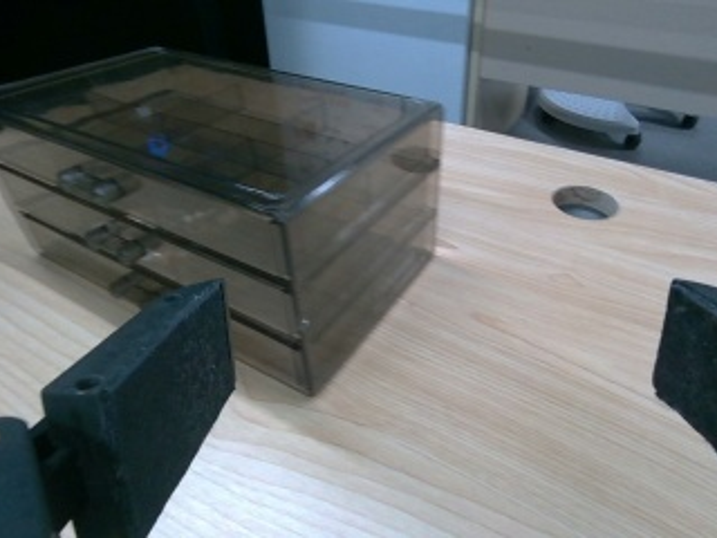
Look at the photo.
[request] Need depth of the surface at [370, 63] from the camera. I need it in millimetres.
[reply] Approx. 1490 millimetres.
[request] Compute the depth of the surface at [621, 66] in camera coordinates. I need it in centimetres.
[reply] Approx. 114.1 centimetres.
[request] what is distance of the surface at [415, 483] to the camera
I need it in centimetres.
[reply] Approx. 20.3 centimetres.
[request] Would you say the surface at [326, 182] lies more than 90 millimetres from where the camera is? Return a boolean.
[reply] True
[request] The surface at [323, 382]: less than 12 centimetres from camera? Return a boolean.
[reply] False
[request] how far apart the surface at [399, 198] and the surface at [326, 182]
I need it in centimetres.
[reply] Approx. 6.4 centimetres.
